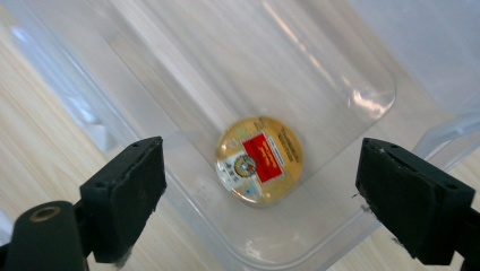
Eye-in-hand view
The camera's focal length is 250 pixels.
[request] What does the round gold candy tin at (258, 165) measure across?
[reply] 68 millimeters
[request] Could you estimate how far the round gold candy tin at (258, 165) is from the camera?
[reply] About 192 millimeters from the camera.
